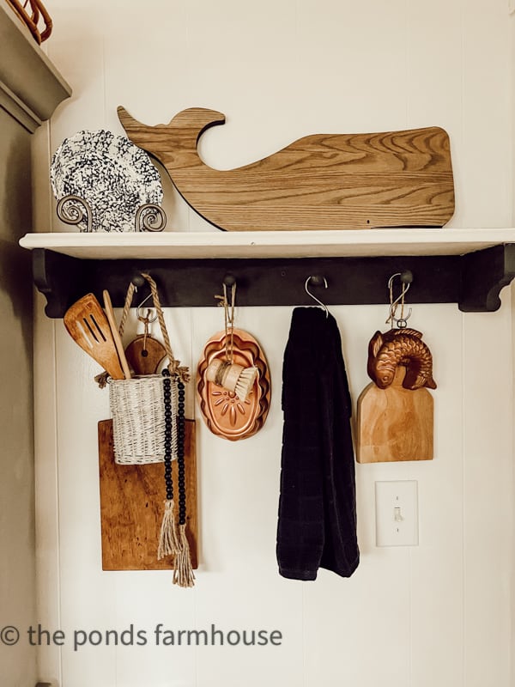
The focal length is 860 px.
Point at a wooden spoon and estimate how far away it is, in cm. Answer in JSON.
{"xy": [116, 334], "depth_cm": 146.8}
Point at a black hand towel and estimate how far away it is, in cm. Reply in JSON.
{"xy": [315, 452], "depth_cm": 145.7}
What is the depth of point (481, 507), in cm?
158.6
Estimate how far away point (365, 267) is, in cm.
154.2
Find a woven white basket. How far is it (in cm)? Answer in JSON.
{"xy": [138, 419], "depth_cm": 143.1}
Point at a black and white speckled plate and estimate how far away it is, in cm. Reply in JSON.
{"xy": [106, 178], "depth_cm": 147.1}
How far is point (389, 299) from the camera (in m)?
1.553
